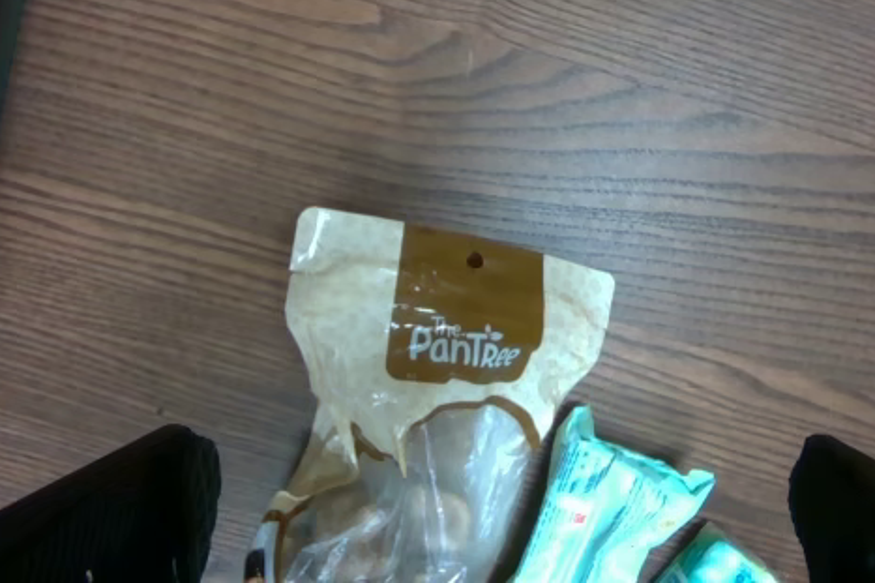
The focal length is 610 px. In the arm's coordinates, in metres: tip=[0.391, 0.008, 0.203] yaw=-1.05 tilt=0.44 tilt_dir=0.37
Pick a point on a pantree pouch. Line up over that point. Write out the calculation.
Pantree pouch: at (448, 323)
Going straight down, the gripper lands at: (467, 321)
Error right in the picture ≈ -0.008 m
Error up in the picture ≈ 0.000 m
Picture right, in the arm's axes = (cos(yaw), sin(yaw)) = (cos(-1.05), sin(-1.05)) = (0.498, -0.867)
Picture up, in the arm's axes = (-sin(yaw), cos(yaw)) = (0.867, 0.498)
Move = error right × picture right + error up × picture up = -0.008 × (0.498, -0.867) + 0.000 × (0.867, 0.498) = (-0.004, 0.007) m
Goal = tip + move = (0.391, 0.008) + (-0.004, 0.007) = (0.387, 0.015) m
Length of the move = √((-0.004)² + 0.007²) = 0.008 m
Lined up before the move (within 0.02 m)? 0.008 < 0.02, so yes
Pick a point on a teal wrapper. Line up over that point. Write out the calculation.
Teal wrapper: at (619, 501)
Going straight down, the gripper lands at: (467, 321)
Error right in the picture ≈ 0.070 m
Error up in the picture ≈ -0.084 m
Picture right, in the arm's axes = (cos(yaw), sin(yaw)) = (cos(-1.05), sin(-1.05)) = (0.498, -0.867)
Picture up, in the arm's axes = (-sin(yaw), cos(yaw)) = (0.867, 0.498)
Move = error right × picture right + error up × picture up = 0.070 × (0.498, -0.867) + (-0.084) × (0.867, 0.498) = (-0.038, -0.103) m
Goal = tip + move = (0.391, 0.008) + (-0.038, -0.103) = (0.353, -0.095) m
Length of the move = √((-0.038)² + (-0.103)²) = 0.110 m
Lined up before the move (within 0.02 m)? 0.110 ≥ 0.02, so no
